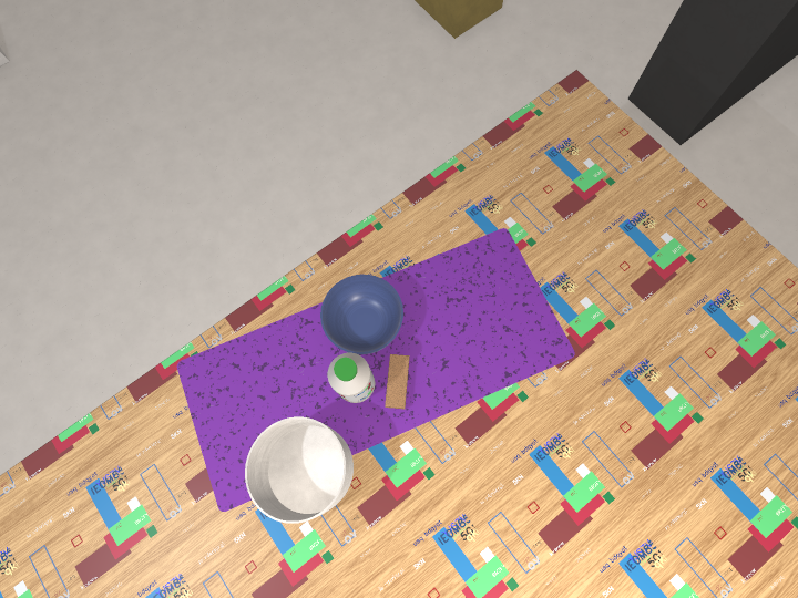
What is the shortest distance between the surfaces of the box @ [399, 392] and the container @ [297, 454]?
7.7 cm.
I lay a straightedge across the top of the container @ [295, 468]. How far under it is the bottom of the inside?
9.7 cm.
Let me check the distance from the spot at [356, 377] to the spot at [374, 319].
15.3 cm.
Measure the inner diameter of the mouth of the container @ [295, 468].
12.6 cm.
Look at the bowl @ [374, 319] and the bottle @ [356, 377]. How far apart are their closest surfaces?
0.6 cm.
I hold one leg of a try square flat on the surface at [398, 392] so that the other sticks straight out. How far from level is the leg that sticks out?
90°.
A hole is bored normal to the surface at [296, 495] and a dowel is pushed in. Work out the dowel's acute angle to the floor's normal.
0°.
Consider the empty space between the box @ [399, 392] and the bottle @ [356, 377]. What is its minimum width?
2.0 cm.
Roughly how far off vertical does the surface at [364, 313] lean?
90°.
